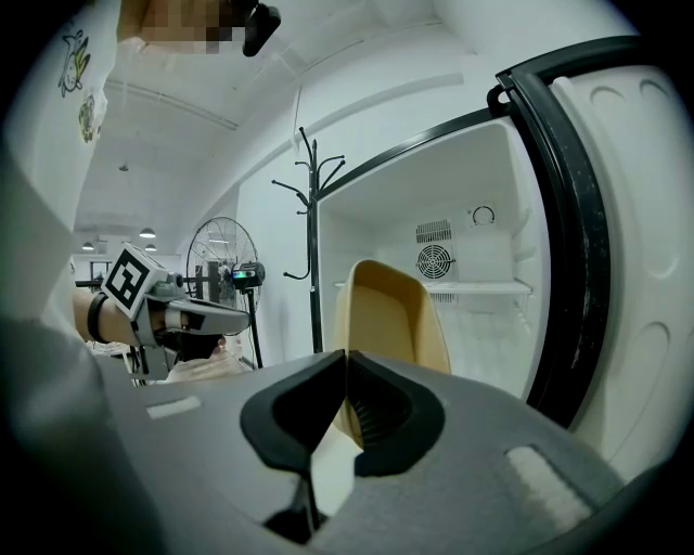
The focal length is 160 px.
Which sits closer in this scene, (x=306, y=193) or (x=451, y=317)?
(x=451, y=317)

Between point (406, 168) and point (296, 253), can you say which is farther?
point (296, 253)

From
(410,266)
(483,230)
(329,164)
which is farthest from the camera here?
(329,164)

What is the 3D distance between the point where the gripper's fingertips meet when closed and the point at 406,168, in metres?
0.27

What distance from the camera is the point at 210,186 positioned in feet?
6.78

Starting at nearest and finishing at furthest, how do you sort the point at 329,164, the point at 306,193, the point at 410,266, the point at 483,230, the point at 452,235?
the point at 483,230, the point at 452,235, the point at 410,266, the point at 329,164, the point at 306,193

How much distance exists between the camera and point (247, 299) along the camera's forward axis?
1016 millimetres

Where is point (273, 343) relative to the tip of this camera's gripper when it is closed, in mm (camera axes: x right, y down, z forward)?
(-608, 561, 1160)

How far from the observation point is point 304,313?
1.05 m

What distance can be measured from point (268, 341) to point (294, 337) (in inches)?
15.51

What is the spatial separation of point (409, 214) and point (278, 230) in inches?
41.56

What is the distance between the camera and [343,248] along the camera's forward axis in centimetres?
40.8

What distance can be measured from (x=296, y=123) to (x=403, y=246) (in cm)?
143.0

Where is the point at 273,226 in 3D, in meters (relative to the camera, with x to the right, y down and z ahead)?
(-0.574, -0.359, 1.218)

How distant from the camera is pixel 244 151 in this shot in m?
1.52

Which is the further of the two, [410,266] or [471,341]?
[410,266]

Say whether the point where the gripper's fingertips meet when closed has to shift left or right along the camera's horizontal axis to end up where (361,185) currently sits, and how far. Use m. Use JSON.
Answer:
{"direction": "right", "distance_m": 0.036}

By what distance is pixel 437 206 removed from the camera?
352mm

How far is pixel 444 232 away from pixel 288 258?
998mm

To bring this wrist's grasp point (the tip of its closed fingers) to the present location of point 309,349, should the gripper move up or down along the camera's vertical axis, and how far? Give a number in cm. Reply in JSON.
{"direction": "down", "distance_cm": 48.3}

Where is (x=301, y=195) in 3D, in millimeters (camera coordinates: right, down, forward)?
(-184, -316, 639)

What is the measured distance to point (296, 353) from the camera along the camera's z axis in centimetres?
111.4

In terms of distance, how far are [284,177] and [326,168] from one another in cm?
46.2

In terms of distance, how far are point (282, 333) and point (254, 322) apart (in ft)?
0.88

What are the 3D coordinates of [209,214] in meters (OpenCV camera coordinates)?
(-2.256, -0.946, 2.176)

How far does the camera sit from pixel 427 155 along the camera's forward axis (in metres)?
0.19

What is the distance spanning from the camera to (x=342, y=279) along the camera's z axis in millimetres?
403
